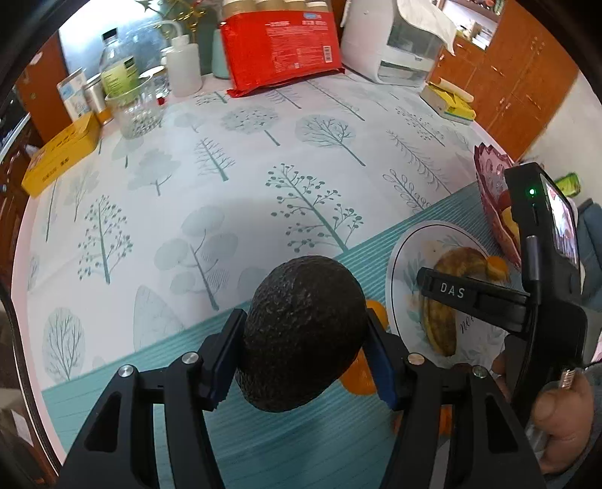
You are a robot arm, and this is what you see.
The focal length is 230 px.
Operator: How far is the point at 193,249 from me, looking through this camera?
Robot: Estimated at 19.8 centimeters.
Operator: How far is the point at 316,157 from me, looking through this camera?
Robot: Estimated at 26.8 centimeters.
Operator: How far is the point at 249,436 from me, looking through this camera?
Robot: Estimated at 13.7 centimeters.
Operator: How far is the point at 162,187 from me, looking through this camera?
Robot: Estimated at 22.5 centimeters.
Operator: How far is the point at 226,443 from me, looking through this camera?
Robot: Estimated at 13.1 centimeters.
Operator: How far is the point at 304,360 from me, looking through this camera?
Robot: Estimated at 8.2 centimeters.
